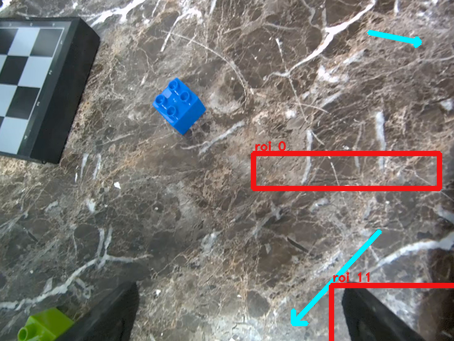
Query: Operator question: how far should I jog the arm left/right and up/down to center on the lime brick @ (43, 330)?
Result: Left: 15.2 cm, down: 8.7 cm
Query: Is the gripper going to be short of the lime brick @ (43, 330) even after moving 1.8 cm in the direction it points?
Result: Yes
